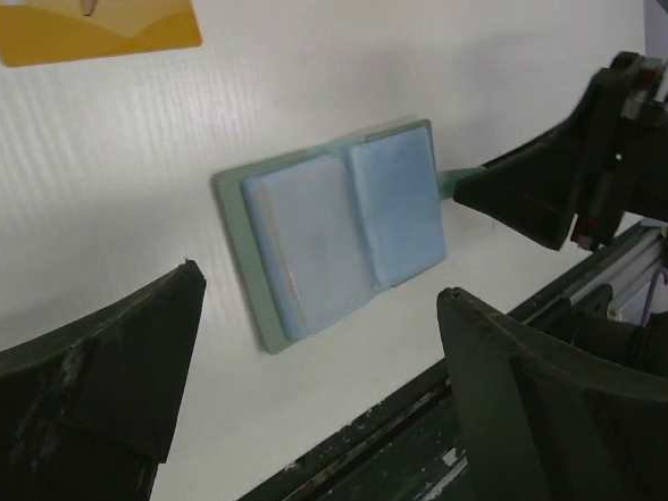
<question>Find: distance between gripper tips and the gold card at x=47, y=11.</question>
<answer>16.0 centimeters.</answer>
